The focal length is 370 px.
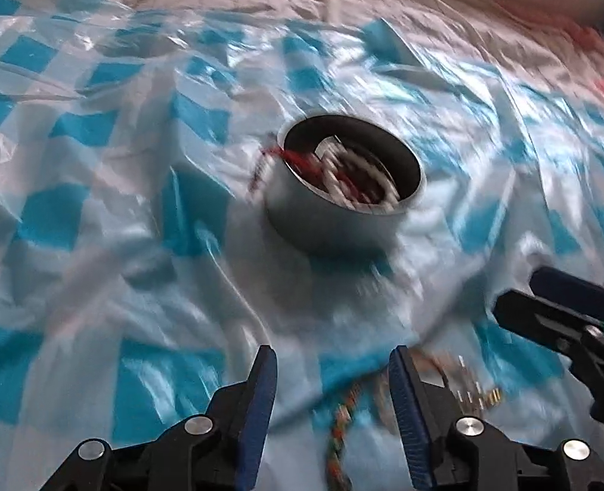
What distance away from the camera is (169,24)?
0.403m

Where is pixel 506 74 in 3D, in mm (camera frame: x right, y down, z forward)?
(372, -326, 555)

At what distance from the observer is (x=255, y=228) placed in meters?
0.226

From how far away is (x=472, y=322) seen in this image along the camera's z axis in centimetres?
20.9

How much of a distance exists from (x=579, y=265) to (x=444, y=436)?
280 mm

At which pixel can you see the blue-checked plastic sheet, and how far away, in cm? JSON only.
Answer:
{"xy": [33, 209], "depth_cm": 19.8}

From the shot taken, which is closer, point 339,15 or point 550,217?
point 550,217

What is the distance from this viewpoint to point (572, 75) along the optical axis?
727 millimetres

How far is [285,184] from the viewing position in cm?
21.4

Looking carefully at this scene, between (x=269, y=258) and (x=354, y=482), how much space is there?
13.3 centimetres

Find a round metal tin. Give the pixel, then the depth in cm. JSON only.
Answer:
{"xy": [332, 228], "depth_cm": 21.3}

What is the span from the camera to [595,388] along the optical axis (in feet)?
0.281

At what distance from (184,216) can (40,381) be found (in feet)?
0.421

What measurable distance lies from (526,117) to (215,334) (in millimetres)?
509

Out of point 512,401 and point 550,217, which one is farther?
point 550,217

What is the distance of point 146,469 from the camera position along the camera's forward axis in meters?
0.066

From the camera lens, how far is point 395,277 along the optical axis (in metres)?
0.230

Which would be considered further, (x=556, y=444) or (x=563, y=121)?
(x=563, y=121)

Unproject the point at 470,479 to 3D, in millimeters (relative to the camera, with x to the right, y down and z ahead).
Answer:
(34, 47, 58)

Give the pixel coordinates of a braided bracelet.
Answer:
[335,465]
